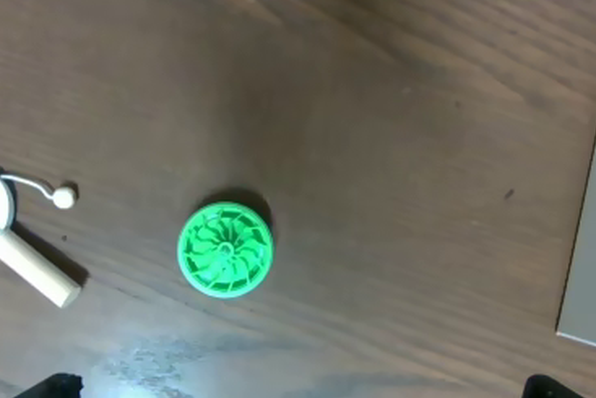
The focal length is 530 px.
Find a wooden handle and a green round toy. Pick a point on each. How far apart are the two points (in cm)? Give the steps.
Wooden handle: pixel (36, 268), depth ≈ 28.4 cm
Green round toy: pixel (224, 249), depth ≈ 28.7 cm
Difference in the image plane ≈ 10.2 cm
Depth difference = 28.7 − 28.4 = 0.3 cm
Total distance = √(difference in the image plane² + depth difference²) = √(10.2² + 0.3²) = 10.2 cm
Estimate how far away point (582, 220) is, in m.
0.337
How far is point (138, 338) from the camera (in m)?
0.305
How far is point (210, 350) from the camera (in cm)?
30.9
